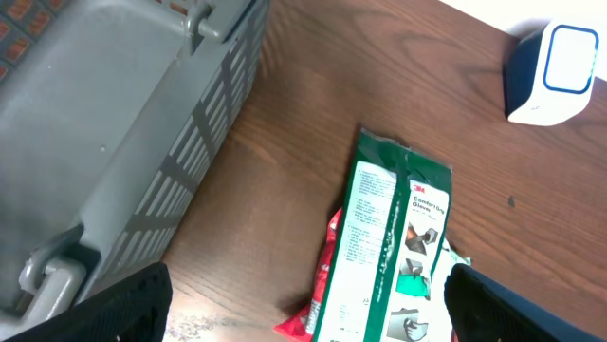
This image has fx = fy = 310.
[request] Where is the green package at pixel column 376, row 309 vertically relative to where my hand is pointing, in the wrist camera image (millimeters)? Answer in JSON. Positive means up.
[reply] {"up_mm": -206}
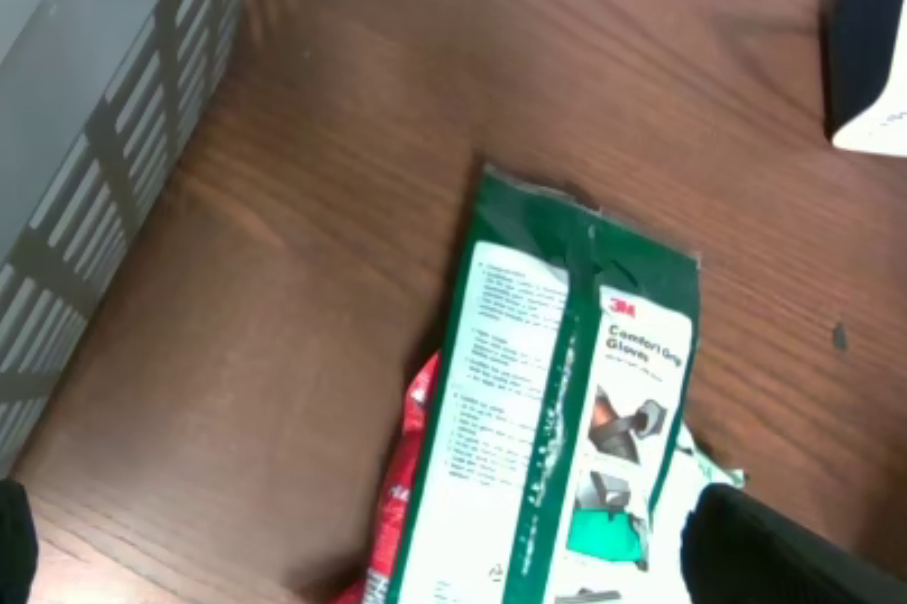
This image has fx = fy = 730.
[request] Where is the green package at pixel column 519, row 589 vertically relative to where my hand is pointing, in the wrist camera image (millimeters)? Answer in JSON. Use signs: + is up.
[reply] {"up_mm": -205}
